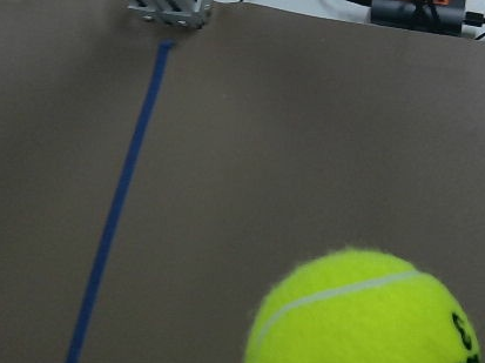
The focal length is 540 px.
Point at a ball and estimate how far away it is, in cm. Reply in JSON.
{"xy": [357, 323], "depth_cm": 11.8}
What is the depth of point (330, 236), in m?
0.421
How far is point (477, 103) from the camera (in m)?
0.438
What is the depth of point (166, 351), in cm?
41.0
